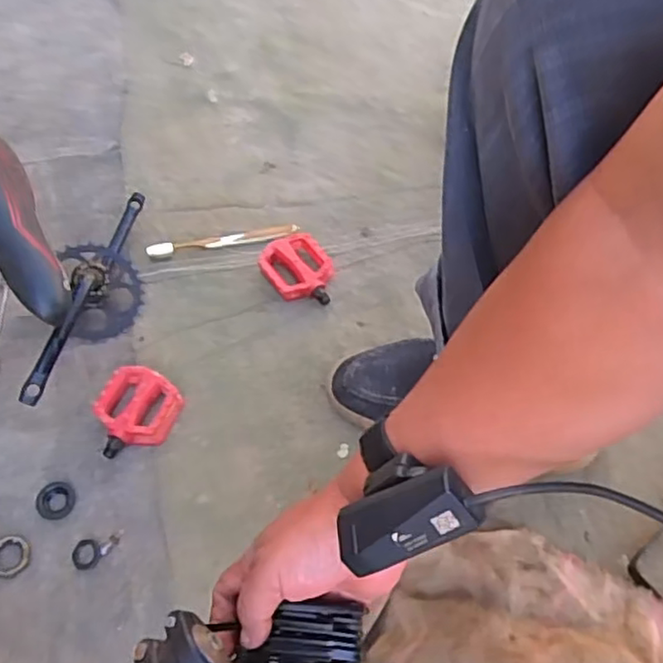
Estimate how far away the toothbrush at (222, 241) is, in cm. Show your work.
Edge pixels: (146, 253), (299, 227)
Physical size across the line of sight ≈ 18.6 cm
Apparent size = sqrt((299 - 146)^2 + (253 - 227)^2) = 155 px
Focal length ≈ 660 px
Depth = focal length * physical size / apparent size = 660 * 18.6 / 155 = 79.2 cm
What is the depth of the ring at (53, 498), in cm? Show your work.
Edge pixels: (35, 500), (76, 500)
Physical size across the line of sight ≈ 3.9 cm
Apparent size = 76 - 35 = 41 px
Depth = focal length * physical size / apparent size = 660 * 3.9 / 41 = 62.8 cm
